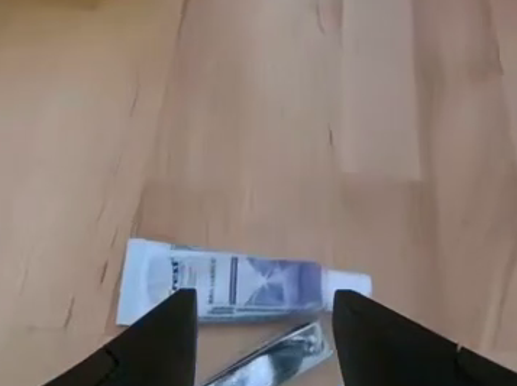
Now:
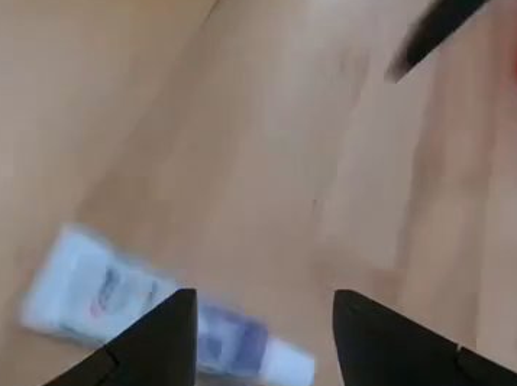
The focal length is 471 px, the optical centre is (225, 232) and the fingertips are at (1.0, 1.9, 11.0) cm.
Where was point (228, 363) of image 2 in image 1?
[292, 302]
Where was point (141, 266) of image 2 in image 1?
[199, 247]
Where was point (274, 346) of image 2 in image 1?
[329, 277]
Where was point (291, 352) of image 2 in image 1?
[347, 277]
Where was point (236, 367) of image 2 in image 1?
[301, 303]
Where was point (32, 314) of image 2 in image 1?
[124, 315]
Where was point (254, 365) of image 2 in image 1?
[315, 297]
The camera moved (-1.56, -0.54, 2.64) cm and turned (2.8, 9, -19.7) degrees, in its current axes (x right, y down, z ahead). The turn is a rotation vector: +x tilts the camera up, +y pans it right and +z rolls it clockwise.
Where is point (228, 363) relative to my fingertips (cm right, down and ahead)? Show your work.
In image 1: (292, 302)
Lens distortion: small
Corrected for the turn = (292, 302) rotated by (-2.8, -9, 19.7) degrees = (188, 331)
Shift in x = 188 - 228 = -40 px
Pixels from centre = 188 - 225 = -37 px
Depth = (focal length · move right - pixels from centre · move ahead) / shift = (471 · (-1.56) - (-37) · 2.64) / (-40) = (-734.76 - (-97.68)) / (-40) = -637.08 / (-40) = 15.9 cm
Right of the camera = (x - centre x) · depth / focal length = (228 - 225) · 15.9 / 471 = 0.1 cm
Down from the camera = (y - centre y) · depth / focal length = (363 - 232) · 15.9 / 471 = 4.4 cm
Offset = (right, down, depth) - fingertips = (0.1, 4.4, 15.9) - (1.0, 1.9, 11.0) = (-0.9, 2.5, 4.9) cm
Between the fingers? no
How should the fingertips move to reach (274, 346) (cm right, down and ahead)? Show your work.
In image 1: (329, 277)
Lens distortion: small
Corrected for the turn = (329, 277) rotated by (-2.8, -9, 19.7) degrees = (231, 319)
Shift in x = 231 - 274 = -43 px
Pixels from centre = 231 - 225 = 6 px
Depth = (focal length · move right - pixels from centre · move ahead) / shift = (471 · (-1.56) - 6 · 2.64) / (-43) = (-734.76 - 15.84) / (-43) = -750.6 / (-43) = 17.5 cm
Right of the camera = (x - centre x) · depth / focal length = (274 - 225) · 17.5 / 471 = 1.8 cm
Down from the camera = (y - centre y) · depth / focal length = (346 - 232) · 17.5 / 471 = 4.2 cm
Offset = (right, down, depth) - fingertips = (1.8, 4.2, 17.5) - (1.0, 1.9, 11.0) = (0.8, 2.3, 6.5) cm
Between the fingers? no
